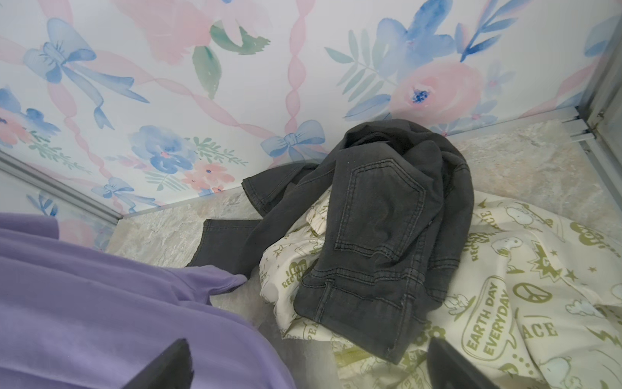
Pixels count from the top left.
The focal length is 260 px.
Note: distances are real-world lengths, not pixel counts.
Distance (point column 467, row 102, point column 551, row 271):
28.7 cm
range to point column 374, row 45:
38.9 cm
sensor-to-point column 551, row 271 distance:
27.6 cm
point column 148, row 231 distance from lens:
71.4 cm
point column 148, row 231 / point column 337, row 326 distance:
63.3 cm
